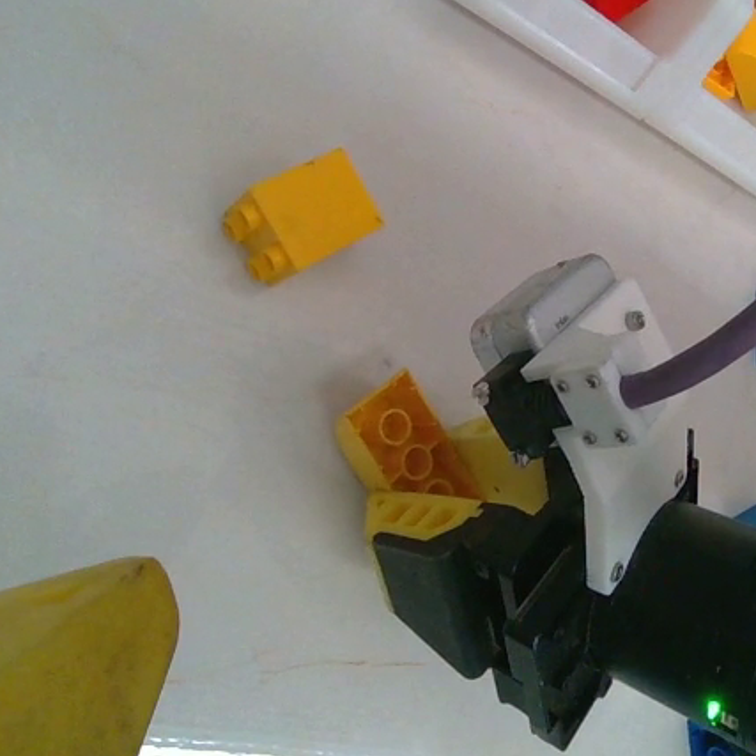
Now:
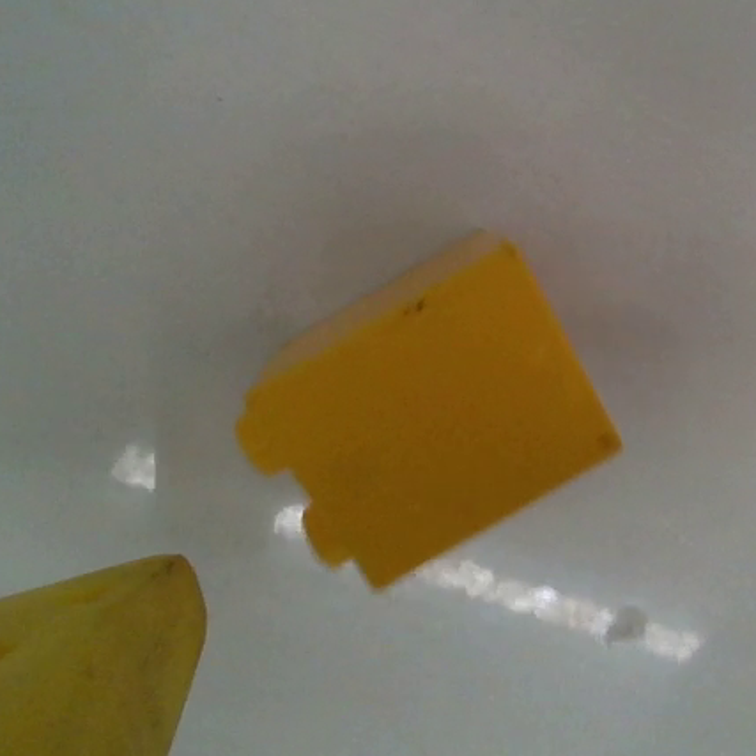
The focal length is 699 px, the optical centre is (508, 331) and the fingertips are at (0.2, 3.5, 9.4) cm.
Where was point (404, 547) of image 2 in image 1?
[308, 250]
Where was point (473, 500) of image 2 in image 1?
[332, 235]
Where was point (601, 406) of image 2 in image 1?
[375, 207]
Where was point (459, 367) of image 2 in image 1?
[326, 185]
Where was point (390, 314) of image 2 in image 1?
[301, 165]
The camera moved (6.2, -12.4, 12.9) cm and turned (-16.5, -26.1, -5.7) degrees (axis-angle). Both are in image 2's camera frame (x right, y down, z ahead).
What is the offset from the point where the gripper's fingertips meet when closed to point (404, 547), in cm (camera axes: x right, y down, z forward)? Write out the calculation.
Match in image 1: (308, 250)
Lens distortion: small
Without the rotation = (308, 250) rotated by (16.5, 26.1, 5.7) degrees = (652, 29)
Parallax in y = 29 - 547 = -518 px
Pixels from centre = 29 - 331 = -302 px
Depth = (focal length × move down - pixels from centre × move ahead) / parallax = (699 × (-12.4) - (-302) × 12.9) / (-518) = (-8667.6 - (-3895.8)) / (-518) = -4771.8 / (-518) = 9.2 cm
Right of the camera = (x - centre x) × depth / focal length = (404 - 508) × 9.2 / 699 = -1.4 cm
Down from the camera = (y - centre y) × depth / focal length = (547 - 331) × 9.2 / 699 = 2.8 cm
Offset = (right, down, depth) - fingertips = (-1.4, 2.8, 9.2) - (0.2, 3.5, 9.4) = (-1.6, -0.7, -0.2) cm
If I closed now, would that point be between the fingertips? yes
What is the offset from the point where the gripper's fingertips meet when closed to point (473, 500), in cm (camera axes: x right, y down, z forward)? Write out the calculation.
Match in image 1: (332, 235)
Lens distortion: small
Without the rotation = (332, 235) rotated by (16.5, 26.1, 5.7) degrees = (679, 11)
Parallax in y = 11 - 500 = -489 px
Pixels from centre = 11 - 331 = -320 px
Depth = (focal length × move down - pixels from centre × move ahead) / parallax = (699 × (-12.4) - (-320) × 12.9) / (-489) = (-8667.6 - (-4128)) / (-489) = -4539.6 / (-489) = 9.3 cm
Right of the camera = (x - centre x) × depth / focal length = (473 - 508) × 9.3 / 699 = -0.5 cm
Down from the camera = (y - centre y) × depth / focal length = (500 - 331) × 9.3 / 699 = 2.2 cm
Offset = (right, down, depth) - fingertips = (-0.5, 2.2, 9.3) - (0.2, 3.5, 9.4) = (-0.7, -1.3, -0.1) cm
If I closed now, would that point be between the fingertips? maybe
